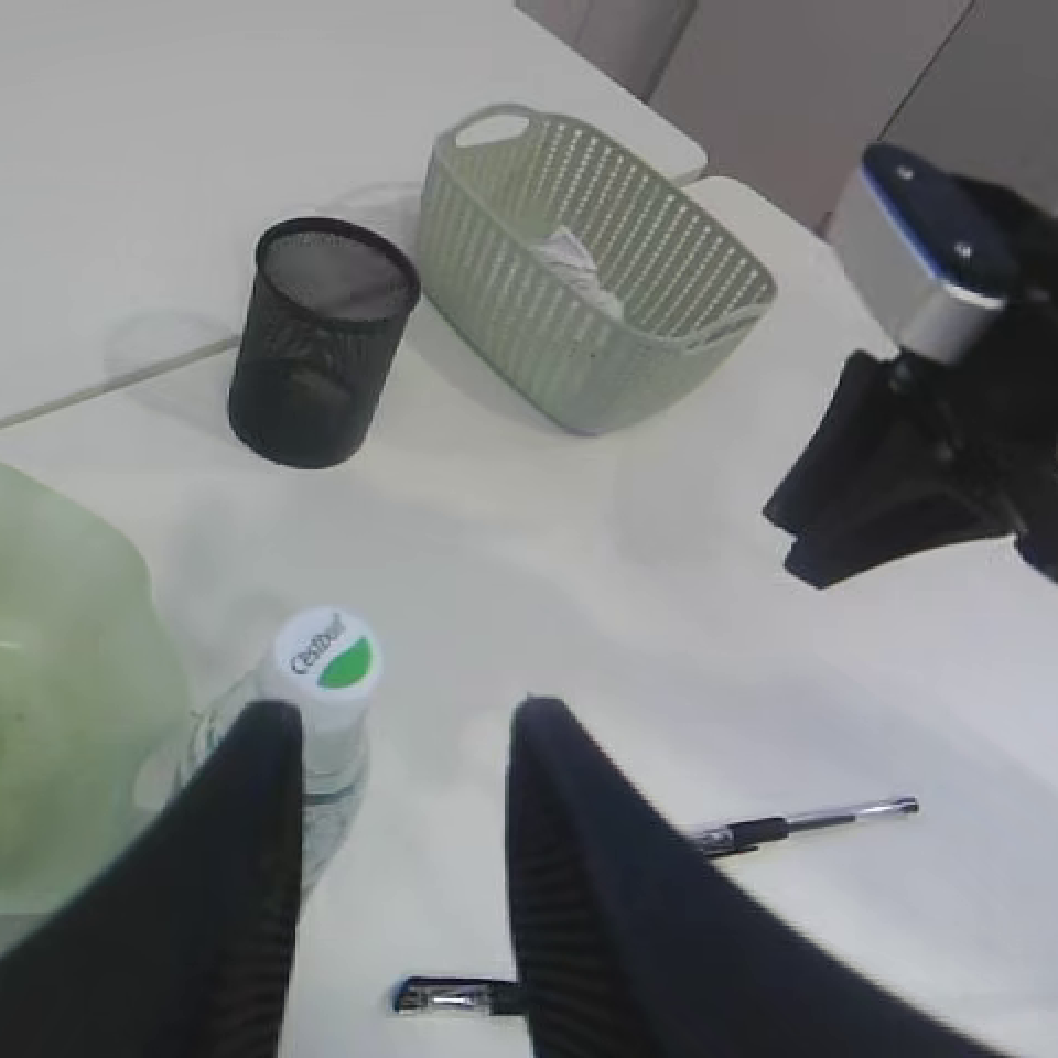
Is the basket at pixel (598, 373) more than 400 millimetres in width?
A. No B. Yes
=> A
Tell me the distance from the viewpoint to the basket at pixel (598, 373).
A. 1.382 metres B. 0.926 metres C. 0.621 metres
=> C
